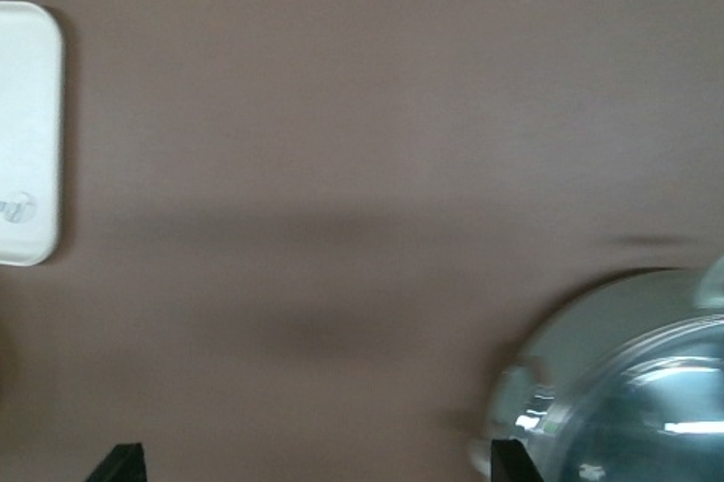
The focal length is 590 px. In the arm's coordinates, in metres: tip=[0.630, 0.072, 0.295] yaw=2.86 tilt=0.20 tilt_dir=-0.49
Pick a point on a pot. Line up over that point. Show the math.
Pot: at (671, 405)
Where the gripper would land: (412, 286)
Error right in the picture ~ 0.177 m
Error up in the picture ~ -0.074 m
Picture right, in the arm's axes = (cos(yaw), sin(yaw)) = (cos(2.86), sin(2.86)) = (-0.961, 0.278)
Picture up, in the arm's axes = (-sin(yaw), cos(yaw)) = (-0.278, -0.961)
Move = error right * picture right + error up * picture up = 0.177 * (-0.961, 0.278) + (-0.074) * (-0.278, -0.961) = (-0.150, 0.120) m
Target = tip + move = (0.630, 0.072) + (-0.150, 0.120) = (0.480, 0.192) m
Length of the move = sqrt((-0.150)**2 + 0.120**2) = 0.192 m
Already lined up (within 0.02 m)? 0.192 >= 0.02, so no
